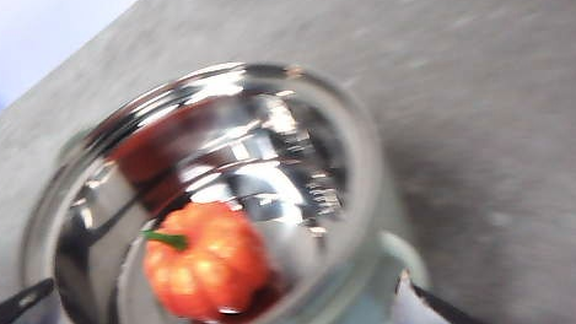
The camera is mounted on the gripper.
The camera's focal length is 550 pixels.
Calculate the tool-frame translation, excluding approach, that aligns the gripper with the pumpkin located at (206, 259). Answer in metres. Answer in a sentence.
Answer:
Aligning the claw with the pumpkin located at (206, 259) in the tool frame takes 0.012 m to the left and 0.092 m down.
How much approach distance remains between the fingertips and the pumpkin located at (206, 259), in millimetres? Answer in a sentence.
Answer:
The forward offset of the pumpkin located at (206, 259) from the gripper's fingertips along the gripper's pointing direction is 184 mm.
